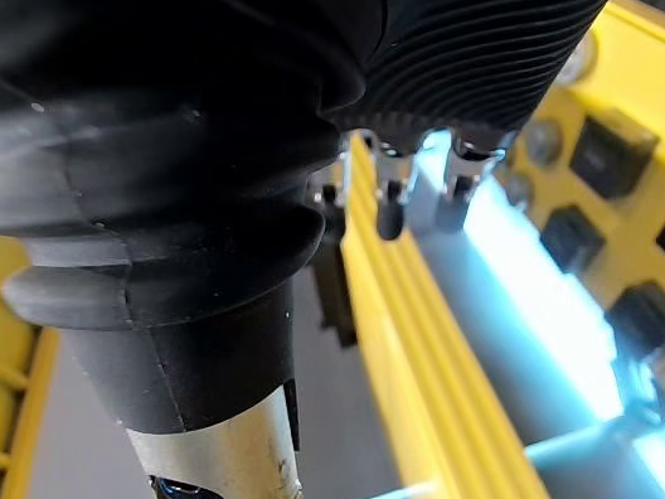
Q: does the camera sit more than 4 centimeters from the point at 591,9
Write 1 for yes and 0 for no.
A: 1
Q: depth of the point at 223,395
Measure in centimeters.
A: Depth: 7.1 centimeters.
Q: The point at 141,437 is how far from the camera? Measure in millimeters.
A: About 74 millimeters.
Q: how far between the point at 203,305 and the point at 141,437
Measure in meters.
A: approx 0.038 meters
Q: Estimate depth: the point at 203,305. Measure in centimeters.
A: Roughly 5.8 centimeters from the viewpoint.
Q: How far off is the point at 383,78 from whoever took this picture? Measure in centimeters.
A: The camera is 9.1 centimeters from the point at 383,78.
